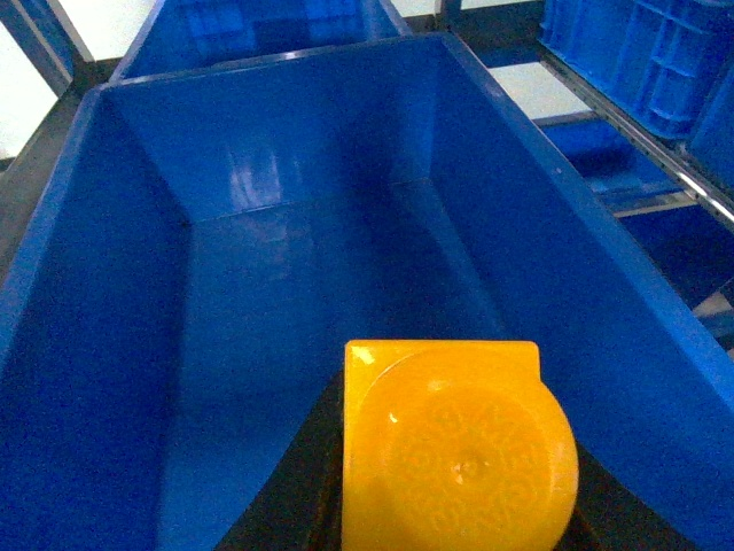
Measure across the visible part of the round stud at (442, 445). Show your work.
Physical span ≈ 3.3 cm
Edge pixels: (343, 445), (576, 445)
Span in pixels = 576 - 343 = 233 px
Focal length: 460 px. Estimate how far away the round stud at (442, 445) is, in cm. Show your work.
Depth = focal length × physical span / span in pixels = 460 × 3.3 / 233 = 6.5 cm
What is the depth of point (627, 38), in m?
0.646
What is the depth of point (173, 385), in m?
0.413
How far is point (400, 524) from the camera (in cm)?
6.1
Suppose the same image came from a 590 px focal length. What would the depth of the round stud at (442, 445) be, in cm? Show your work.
Depth = focal length × physical span / span in pixels = 590 × 3.3 / 233 = 8.4 cm
